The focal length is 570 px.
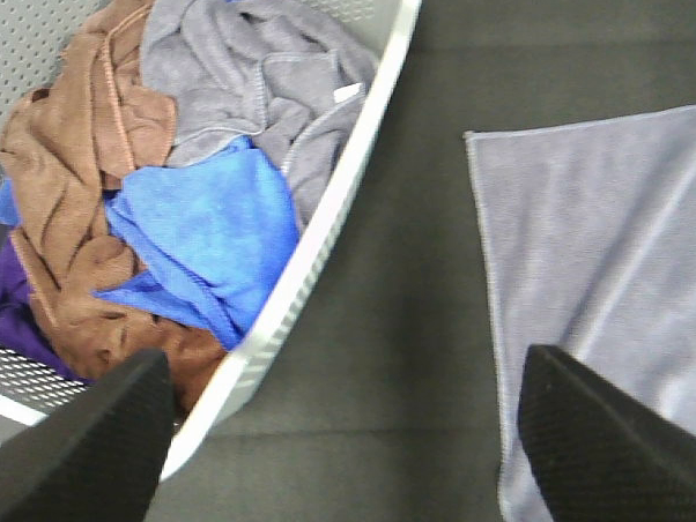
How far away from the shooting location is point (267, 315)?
0.996 ft

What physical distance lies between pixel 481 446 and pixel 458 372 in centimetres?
5.6

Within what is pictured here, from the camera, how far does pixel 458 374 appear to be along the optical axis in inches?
17.86

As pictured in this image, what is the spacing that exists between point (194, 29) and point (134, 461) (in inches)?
15.40

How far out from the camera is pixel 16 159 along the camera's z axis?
40.0 centimetres

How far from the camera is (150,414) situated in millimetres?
109

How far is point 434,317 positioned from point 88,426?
15.40 inches

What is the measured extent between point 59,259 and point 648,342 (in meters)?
0.45

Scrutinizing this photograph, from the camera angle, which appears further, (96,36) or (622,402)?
(96,36)

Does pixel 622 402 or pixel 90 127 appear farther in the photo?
pixel 90 127

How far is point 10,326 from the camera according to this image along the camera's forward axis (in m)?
0.41

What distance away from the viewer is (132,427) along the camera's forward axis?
101 millimetres

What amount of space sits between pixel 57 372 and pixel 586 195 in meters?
0.43

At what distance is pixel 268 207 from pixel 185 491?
0.735ft

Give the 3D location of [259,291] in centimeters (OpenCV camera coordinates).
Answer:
(-6.1, 2.1, 39.4)

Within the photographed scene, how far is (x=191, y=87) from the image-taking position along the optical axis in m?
0.43

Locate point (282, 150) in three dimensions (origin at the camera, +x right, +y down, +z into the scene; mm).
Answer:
(-49, -82, 421)

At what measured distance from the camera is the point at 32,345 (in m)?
0.41

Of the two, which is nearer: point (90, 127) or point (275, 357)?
point (90, 127)

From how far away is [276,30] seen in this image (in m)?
0.44

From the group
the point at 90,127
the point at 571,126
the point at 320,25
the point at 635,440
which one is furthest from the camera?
the point at 571,126

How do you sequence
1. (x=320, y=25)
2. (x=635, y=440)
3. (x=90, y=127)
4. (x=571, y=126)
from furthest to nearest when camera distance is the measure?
1. (x=571, y=126)
2. (x=320, y=25)
3. (x=90, y=127)
4. (x=635, y=440)

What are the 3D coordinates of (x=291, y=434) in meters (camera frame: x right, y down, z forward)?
(-0.043, 0.134, 0.446)
